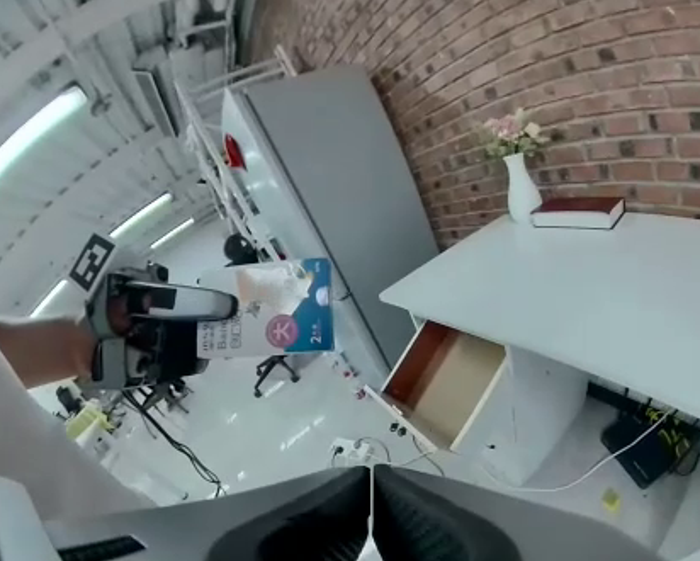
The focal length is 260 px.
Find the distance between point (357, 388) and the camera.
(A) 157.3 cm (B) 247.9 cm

A

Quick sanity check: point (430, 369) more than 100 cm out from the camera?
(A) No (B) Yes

A

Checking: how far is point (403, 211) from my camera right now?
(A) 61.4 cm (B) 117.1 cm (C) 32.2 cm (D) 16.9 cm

B

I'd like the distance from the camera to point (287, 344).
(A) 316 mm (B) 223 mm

B

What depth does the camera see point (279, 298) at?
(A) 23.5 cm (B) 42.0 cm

A

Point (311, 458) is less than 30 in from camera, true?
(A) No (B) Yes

A

